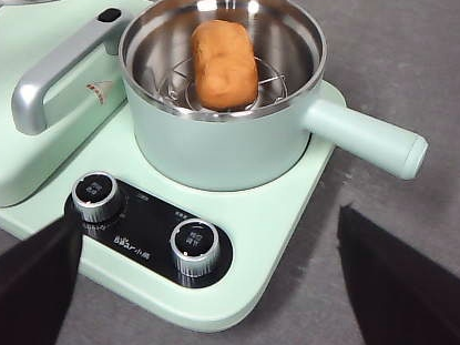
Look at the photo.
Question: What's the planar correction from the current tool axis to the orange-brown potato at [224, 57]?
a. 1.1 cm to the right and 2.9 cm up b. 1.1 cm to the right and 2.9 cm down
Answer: b

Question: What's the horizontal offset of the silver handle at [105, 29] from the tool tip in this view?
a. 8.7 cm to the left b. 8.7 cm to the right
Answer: a

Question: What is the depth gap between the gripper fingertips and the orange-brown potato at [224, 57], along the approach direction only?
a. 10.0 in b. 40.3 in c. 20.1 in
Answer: a

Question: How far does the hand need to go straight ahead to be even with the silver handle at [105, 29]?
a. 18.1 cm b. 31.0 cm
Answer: b

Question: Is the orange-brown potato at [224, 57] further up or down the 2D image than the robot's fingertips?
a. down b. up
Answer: b

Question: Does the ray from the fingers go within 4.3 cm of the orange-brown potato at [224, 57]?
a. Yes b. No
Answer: a

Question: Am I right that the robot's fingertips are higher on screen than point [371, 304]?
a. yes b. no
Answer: a

